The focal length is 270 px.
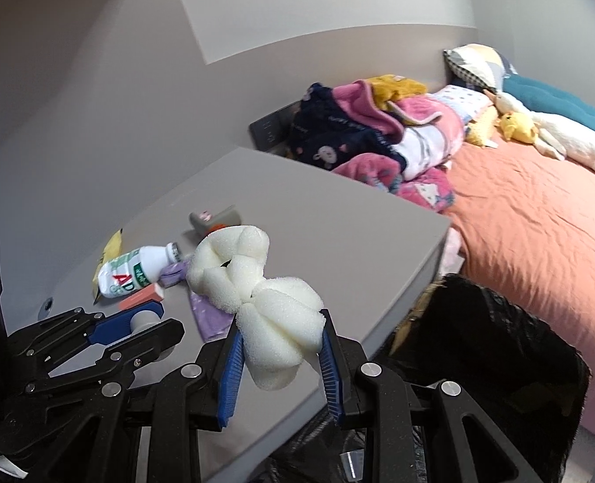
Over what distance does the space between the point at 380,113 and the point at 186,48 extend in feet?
1.39

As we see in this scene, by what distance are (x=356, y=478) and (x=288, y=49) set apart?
0.94 meters

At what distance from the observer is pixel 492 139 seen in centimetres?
91.3

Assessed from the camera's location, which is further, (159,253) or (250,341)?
(159,253)

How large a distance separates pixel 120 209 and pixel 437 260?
0.59m

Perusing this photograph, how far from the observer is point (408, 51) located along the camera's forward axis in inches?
35.40

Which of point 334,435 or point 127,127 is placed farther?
point 127,127

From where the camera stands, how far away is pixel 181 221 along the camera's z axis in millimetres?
446

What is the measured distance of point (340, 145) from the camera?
546 mm

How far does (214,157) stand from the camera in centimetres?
58.3

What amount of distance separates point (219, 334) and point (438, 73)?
164.5 centimetres

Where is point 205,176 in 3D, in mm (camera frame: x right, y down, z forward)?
(-197, -141, 545)

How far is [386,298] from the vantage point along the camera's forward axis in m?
0.26

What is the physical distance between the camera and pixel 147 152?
46.9 centimetres

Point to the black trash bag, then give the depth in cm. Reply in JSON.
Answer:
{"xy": [501, 353], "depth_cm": 30.4}

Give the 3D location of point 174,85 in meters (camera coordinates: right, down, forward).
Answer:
(-0.245, -0.324, 0.441)

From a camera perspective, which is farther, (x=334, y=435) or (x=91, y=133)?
(x=91, y=133)

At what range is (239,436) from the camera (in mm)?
188
